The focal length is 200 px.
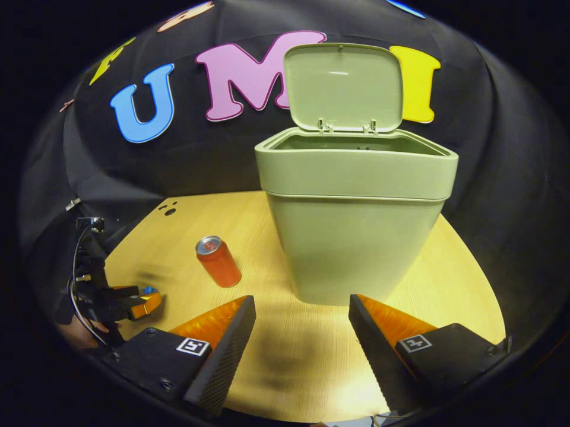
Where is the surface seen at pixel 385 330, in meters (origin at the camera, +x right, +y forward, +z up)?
(0.056, 0.077, -0.076)

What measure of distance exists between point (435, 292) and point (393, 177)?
290mm

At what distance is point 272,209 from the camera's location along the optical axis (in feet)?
0.601

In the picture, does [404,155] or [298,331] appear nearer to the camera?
[404,155]

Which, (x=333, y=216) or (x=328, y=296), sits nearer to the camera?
(x=333, y=216)

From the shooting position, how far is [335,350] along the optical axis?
20.0 centimetres

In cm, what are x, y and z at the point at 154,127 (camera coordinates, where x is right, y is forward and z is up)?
(-43.5, 44.4, 32.2)

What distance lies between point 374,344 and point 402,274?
15.5 cm

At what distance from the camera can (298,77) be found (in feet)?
0.742

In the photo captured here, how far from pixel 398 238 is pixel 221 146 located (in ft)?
1.815

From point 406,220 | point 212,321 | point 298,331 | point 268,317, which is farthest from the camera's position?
point 268,317

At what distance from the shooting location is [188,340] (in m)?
0.066

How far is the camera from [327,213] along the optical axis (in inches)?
6.27

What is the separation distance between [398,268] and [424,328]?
0.130 meters

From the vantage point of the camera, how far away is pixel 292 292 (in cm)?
31.7

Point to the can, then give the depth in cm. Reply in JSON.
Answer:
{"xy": [218, 262], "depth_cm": 30.5}

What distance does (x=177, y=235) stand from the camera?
537 millimetres

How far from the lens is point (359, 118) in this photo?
249 millimetres

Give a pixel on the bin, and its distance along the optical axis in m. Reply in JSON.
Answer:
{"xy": [355, 232], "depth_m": 0.166}
